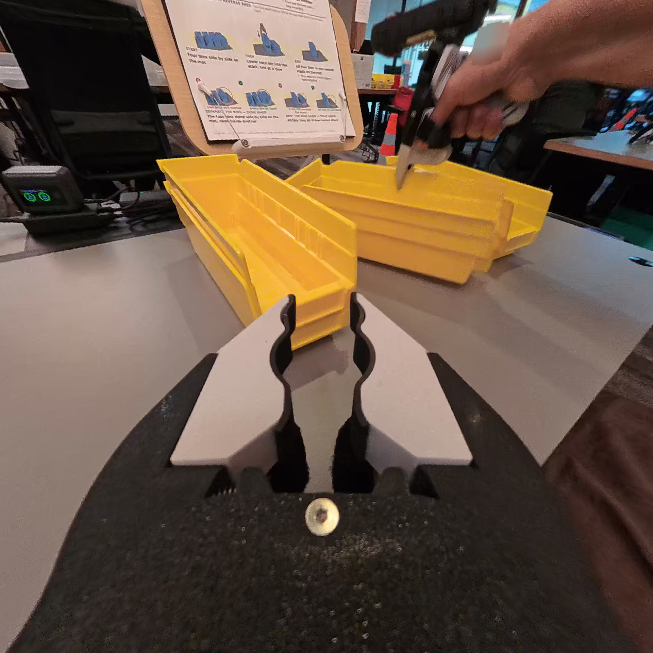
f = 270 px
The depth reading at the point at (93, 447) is 0.21m.
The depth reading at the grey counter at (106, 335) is 0.30m.
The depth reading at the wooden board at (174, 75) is 0.38m.
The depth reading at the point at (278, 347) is 0.10m.
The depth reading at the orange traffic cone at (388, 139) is 1.85m.
